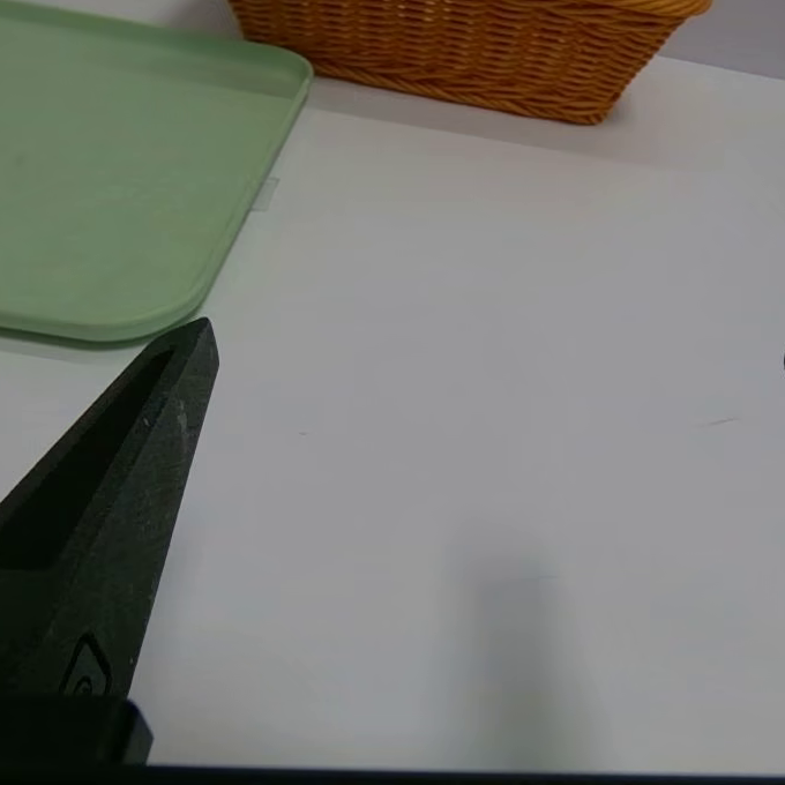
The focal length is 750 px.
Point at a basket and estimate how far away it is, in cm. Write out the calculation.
Location: (517, 32)
Endpoints: (248, 38), (666, 38)
Size in the image = 666 - 248 = 418 px
True size ≈ 23.9 cm
Depth = focal length * true size / size in the image = 750 * 23.9 / 418 = 42.9 cm
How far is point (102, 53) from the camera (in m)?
0.425
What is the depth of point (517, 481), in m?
0.243
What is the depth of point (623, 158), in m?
0.435
